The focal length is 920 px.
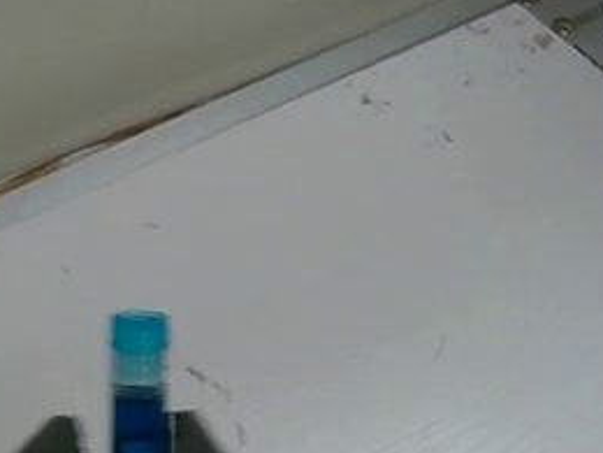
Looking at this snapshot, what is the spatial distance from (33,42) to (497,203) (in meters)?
0.223

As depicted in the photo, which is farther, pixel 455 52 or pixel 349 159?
pixel 455 52

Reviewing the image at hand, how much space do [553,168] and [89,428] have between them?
9.66 inches

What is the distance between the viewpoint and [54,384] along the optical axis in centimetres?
37.0

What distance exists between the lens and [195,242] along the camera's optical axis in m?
0.421

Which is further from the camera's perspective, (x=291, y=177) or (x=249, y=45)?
(x=249, y=45)

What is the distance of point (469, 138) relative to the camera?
46.5 cm

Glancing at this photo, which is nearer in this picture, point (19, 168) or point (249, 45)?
point (19, 168)

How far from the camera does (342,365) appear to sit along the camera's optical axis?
0.380m

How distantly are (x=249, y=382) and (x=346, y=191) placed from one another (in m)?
0.113

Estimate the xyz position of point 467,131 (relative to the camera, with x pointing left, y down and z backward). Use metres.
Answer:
(-0.078, -0.045, -0.467)

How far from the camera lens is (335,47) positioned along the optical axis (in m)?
0.526

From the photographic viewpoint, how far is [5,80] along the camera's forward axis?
0.414m

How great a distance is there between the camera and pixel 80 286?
40.2cm

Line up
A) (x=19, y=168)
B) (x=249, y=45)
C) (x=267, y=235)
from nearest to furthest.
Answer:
(x=267, y=235)
(x=19, y=168)
(x=249, y=45)

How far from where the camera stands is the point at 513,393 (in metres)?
0.375

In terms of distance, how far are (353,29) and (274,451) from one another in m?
0.264

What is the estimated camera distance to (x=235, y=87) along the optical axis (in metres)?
0.505

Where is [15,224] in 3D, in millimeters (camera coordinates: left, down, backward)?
(136, -2, -424)

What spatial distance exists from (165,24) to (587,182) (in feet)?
0.689

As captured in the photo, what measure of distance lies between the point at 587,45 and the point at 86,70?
0.265 meters

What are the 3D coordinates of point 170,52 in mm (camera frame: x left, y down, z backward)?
(66, -86, -462)

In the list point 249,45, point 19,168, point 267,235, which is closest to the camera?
point 267,235
